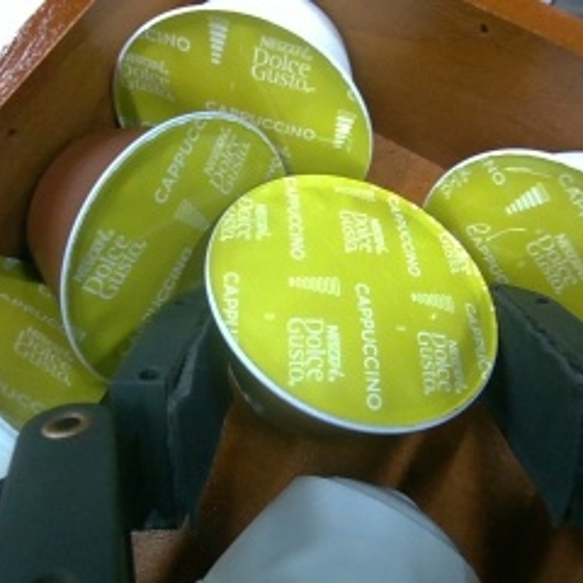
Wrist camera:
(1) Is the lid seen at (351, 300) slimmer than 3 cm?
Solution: No
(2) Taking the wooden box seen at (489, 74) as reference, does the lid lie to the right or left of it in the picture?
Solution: Left
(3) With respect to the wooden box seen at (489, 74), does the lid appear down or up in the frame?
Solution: Down
